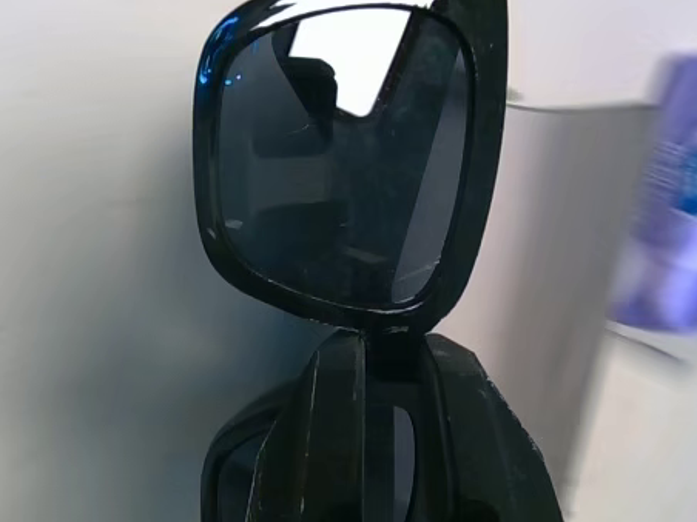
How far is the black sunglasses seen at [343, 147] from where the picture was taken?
10.7 cm.
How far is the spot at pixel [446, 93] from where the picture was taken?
10.5 cm.
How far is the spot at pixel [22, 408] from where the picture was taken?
14.5 cm.
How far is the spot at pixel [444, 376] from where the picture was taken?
10.0 cm.
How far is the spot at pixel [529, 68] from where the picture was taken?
21.9 cm.
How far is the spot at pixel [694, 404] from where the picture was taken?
33.8 cm.
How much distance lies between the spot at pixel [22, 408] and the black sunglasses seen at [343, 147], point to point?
10.5 cm.
